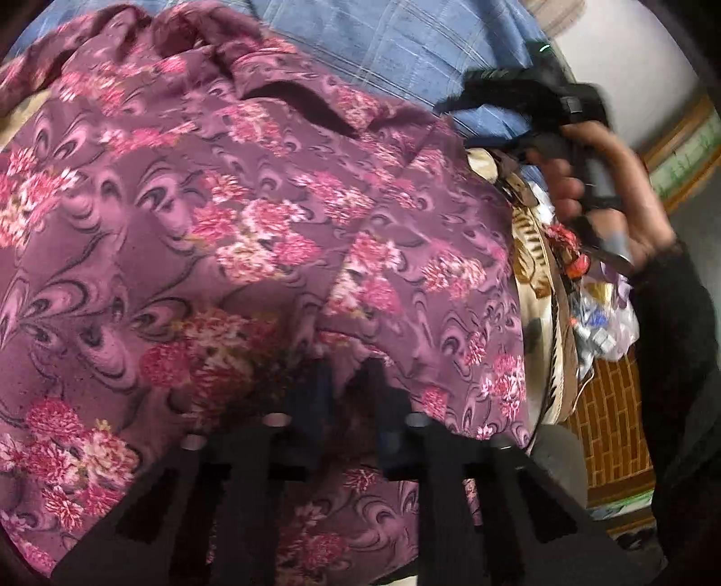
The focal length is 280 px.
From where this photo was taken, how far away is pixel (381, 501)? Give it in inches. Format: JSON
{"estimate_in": 3.8}
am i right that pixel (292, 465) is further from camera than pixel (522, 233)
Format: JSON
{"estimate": false}
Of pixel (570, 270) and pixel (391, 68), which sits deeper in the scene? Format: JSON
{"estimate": "pixel (570, 270)"}
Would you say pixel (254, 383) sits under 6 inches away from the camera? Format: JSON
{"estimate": true}
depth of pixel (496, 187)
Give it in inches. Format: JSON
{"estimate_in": 17.1}
